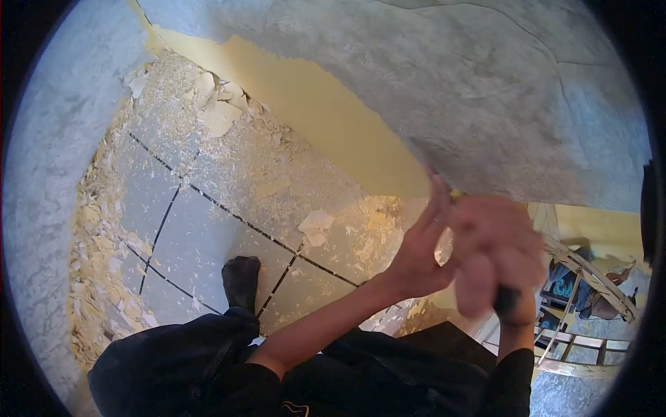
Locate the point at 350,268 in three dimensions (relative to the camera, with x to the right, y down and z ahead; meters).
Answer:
(0.057, 0.154, 0.583)

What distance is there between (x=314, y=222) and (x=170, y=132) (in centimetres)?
46.8

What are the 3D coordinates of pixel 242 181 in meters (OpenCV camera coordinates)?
(-0.214, -0.079, 0.488)

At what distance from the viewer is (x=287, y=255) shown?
1.758 ft

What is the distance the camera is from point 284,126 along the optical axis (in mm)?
481

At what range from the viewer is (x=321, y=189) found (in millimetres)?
543

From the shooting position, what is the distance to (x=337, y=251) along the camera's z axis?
22.40 inches

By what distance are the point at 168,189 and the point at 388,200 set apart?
604 mm

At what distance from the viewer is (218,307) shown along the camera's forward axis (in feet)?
1.60

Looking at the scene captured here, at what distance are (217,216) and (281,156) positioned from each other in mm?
219

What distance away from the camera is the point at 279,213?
52.2cm

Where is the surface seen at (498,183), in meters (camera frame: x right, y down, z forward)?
(0.185, -0.033, 0.179)

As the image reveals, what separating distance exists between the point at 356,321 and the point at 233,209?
0.39 metres

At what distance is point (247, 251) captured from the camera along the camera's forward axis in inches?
20.10

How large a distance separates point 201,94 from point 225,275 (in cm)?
47.4

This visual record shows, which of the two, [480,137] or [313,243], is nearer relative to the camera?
[480,137]

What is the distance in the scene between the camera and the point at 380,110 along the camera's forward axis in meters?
0.22

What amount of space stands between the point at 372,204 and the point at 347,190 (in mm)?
85

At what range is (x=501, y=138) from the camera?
131mm
